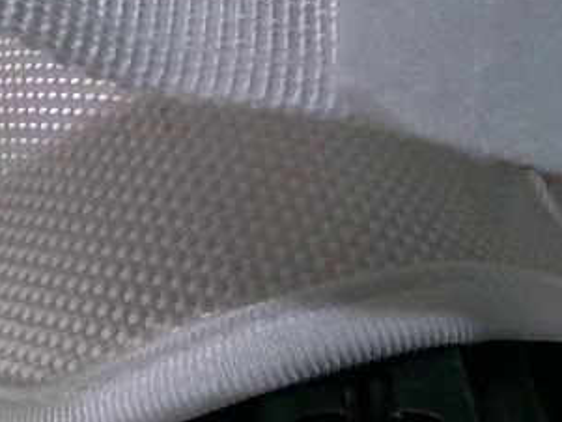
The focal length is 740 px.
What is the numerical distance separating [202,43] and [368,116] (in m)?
0.013

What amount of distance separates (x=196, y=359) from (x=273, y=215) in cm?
1.4

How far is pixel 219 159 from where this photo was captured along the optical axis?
0.068 meters

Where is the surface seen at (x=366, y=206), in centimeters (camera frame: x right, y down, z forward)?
(0.8, -0.1, 6.7)

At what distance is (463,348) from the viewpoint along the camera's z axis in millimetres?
63

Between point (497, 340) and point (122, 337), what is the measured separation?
0.108ft

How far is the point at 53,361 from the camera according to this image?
0.226 feet

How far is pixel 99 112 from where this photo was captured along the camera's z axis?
74 millimetres

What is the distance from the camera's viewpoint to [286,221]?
2.61 inches

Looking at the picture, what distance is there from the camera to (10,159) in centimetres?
7.8

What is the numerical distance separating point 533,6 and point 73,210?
0.151ft

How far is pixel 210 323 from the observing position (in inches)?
2.52

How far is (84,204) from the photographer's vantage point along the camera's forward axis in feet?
0.237

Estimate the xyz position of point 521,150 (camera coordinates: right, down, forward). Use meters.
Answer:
(0.018, -0.005, 0.055)

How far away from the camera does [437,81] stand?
0.174 feet

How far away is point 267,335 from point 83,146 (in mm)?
28

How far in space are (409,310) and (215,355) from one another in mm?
17

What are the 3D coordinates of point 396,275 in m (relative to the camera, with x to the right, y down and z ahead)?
(0.010, 0.005, 0.065)
